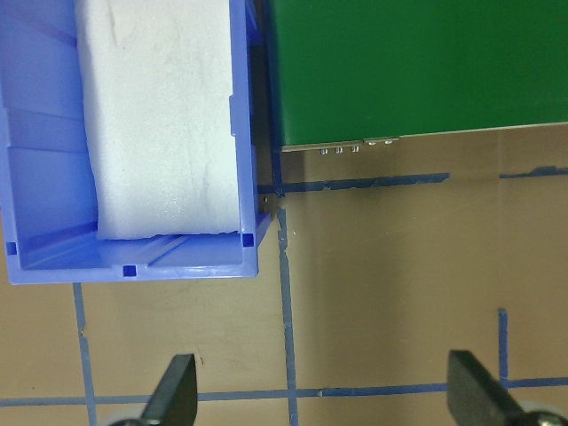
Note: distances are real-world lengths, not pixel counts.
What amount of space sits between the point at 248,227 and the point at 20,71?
229 mm

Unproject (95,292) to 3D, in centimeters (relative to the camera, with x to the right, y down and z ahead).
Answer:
(-21.9, 8.9, 47.3)

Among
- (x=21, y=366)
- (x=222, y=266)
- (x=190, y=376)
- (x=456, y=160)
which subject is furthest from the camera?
(x=21, y=366)

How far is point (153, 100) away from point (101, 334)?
0.900 feet

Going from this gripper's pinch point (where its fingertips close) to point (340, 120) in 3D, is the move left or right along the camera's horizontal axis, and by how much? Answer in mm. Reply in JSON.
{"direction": "right", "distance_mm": 36}

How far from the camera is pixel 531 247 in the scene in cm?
45.0

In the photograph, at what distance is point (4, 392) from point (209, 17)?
494 millimetres

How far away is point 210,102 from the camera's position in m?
0.411

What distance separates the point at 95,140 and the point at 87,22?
0.116 metres

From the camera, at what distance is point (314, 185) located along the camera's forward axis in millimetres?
449

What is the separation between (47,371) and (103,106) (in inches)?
12.61

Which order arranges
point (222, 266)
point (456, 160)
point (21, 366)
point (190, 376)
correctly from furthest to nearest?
point (21, 366)
point (456, 160)
point (222, 266)
point (190, 376)

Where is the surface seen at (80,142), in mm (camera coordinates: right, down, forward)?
(-207, -73, 413)

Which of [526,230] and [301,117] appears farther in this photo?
[526,230]

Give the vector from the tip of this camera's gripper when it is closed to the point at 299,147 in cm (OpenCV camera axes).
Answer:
(-0.1, -11.8, 21.2)

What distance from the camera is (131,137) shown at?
417 mm

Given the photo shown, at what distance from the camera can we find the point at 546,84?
358mm

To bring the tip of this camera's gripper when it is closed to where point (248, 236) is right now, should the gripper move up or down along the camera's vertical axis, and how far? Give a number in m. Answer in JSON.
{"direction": "up", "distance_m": 0.041}

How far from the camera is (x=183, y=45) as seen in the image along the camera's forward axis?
40.6cm

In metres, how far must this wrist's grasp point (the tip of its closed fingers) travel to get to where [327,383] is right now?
0.347

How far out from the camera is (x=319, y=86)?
0.365 m

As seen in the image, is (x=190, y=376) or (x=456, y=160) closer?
(x=190, y=376)

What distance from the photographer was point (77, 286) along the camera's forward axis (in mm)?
473

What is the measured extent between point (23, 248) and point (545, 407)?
563 mm

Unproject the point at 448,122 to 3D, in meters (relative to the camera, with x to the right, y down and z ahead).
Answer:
(0.143, -0.081, 0.364)

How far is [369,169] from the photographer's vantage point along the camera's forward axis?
0.445 m

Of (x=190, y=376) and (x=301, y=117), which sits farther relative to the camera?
(x=301, y=117)
